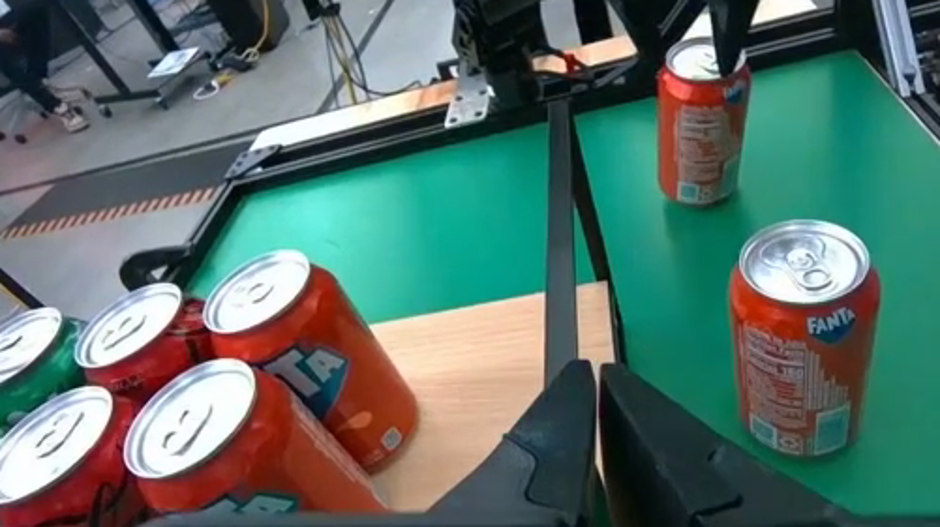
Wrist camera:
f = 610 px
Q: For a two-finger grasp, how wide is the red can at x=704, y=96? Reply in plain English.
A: The physical width of the red can at x=704, y=96 comes out to 6.5 cm.
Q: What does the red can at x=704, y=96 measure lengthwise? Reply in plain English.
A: Taking its longest dimension, the red can at x=704, y=96 measures about 12.5 cm.
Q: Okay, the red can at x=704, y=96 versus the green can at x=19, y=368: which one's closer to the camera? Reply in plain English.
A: Looking at the red can at x=704, y=96 and the green can at x=19, y=368, what sits nearer the lens is the green can.
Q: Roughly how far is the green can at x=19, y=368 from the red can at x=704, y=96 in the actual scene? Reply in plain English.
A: Between the green can at x=19, y=368 and the red can at x=704, y=96, the distance is 43.4 cm.
